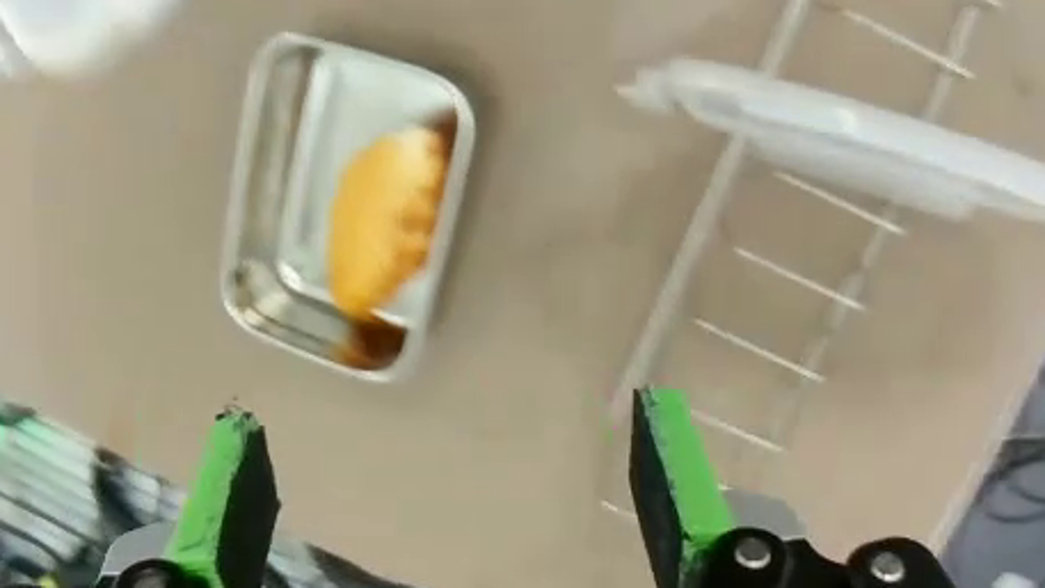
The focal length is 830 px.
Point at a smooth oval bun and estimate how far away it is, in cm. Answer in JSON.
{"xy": [387, 202], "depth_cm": 45.3}
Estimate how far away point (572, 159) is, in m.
0.46
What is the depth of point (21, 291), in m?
0.66
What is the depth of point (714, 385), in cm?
45.4
